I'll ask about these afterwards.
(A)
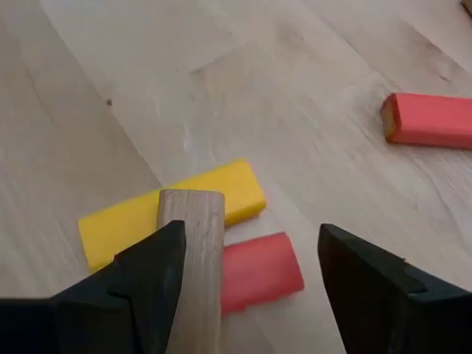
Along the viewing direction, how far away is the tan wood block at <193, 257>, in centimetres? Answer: roughly 10.7 centimetres
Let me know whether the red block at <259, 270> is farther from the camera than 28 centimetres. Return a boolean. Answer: false
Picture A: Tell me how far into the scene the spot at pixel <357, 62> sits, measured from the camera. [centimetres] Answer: roughly 17.2 centimetres
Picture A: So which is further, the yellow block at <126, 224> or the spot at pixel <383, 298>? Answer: the yellow block at <126, 224>
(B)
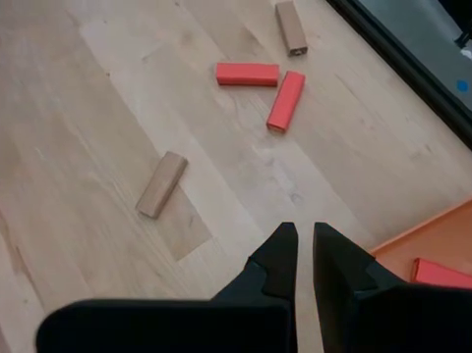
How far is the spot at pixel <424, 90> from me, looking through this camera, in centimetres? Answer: roughly 35.9 centimetres
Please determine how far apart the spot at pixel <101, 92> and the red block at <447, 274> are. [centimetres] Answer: roughly 45.2 centimetres
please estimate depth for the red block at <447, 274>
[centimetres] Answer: roughly 29.7 centimetres
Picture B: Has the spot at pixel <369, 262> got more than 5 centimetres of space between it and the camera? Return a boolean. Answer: true
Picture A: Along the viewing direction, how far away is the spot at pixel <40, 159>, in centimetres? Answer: roughly 12.9 centimetres
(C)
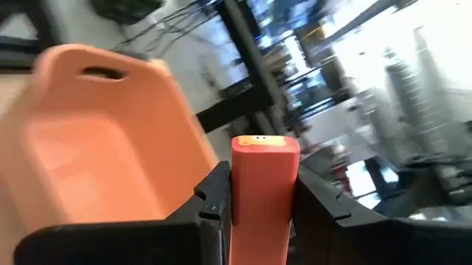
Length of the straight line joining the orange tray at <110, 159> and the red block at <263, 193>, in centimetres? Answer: roughly 19.3 centimetres
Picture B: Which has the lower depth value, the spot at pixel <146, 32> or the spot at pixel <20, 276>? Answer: the spot at pixel <20, 276>
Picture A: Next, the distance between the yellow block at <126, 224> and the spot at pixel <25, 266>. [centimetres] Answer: roughly 4.1 centimetres
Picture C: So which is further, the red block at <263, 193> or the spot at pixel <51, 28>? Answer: the spot at pixel <51, 28>
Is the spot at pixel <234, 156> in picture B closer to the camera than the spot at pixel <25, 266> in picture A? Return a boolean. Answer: false
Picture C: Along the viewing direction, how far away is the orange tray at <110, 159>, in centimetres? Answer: roughly 22.6 centimetres
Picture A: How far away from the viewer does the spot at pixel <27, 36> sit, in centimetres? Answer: roughly 14.9 centimetres
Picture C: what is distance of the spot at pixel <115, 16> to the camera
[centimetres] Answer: roughly 188.0 centimetres
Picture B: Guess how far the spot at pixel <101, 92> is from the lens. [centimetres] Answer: roughly 42.5 centimetres
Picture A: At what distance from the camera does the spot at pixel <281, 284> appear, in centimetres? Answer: roughly 11.6 centimetres
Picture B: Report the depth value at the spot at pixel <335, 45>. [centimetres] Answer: roughly 40.4 centimetres
